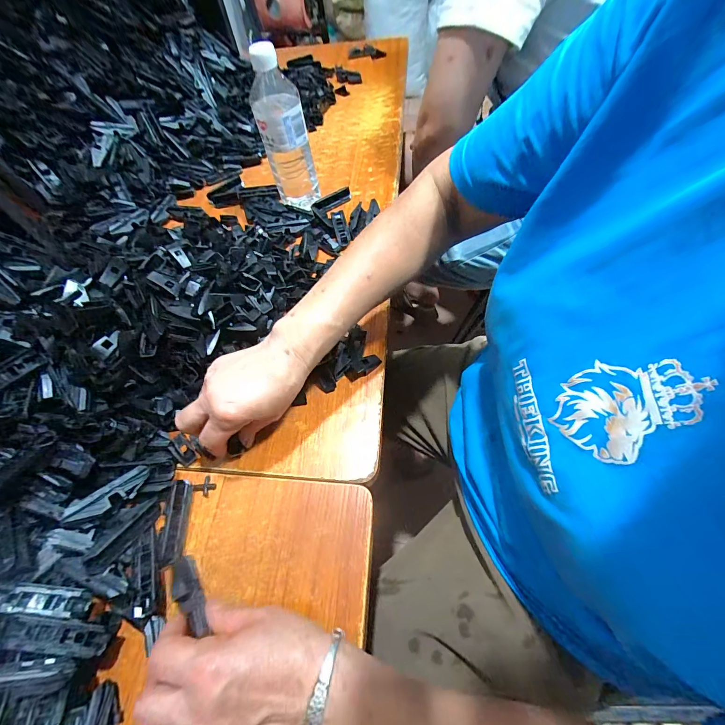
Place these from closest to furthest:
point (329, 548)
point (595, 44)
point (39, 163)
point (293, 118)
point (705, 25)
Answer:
point (705, 25) < point (595, 44) < point (329, 548) < point (293, 118) < point (39, 163)

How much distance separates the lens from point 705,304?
0.517 feet

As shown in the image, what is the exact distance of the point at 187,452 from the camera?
0.371 metres

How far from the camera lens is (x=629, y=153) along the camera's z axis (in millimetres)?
182

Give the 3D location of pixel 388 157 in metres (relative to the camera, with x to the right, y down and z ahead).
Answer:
(0.052, -0.402, 0.655)

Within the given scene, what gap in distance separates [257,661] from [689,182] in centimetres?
37.0

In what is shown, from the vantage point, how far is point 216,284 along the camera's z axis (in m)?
0.408

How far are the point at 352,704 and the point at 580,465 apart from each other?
20.9 centimetres

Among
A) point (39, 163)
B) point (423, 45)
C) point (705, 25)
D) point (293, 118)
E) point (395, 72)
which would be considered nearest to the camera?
point (705, 25)

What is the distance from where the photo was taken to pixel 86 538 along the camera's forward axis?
301 mm

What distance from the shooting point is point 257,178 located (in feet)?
2.176

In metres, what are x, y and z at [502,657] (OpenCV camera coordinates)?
(0.126, 0.266, 0.301)

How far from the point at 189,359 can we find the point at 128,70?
70.9 centimetres

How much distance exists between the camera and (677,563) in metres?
0.163

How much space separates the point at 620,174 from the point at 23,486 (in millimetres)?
518

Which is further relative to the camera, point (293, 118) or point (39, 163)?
point (39, 163)

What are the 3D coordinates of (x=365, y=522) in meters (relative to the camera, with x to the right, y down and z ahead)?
(0.003, 0.154, 0.321)

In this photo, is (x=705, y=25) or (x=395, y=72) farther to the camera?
(x=395, y=72)

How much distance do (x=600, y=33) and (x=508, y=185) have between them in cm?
8.7

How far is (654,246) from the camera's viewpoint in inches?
6.76

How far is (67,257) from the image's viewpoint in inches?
15.96

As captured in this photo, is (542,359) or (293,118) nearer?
(542,359)

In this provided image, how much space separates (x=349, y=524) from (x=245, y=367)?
17.9 cm
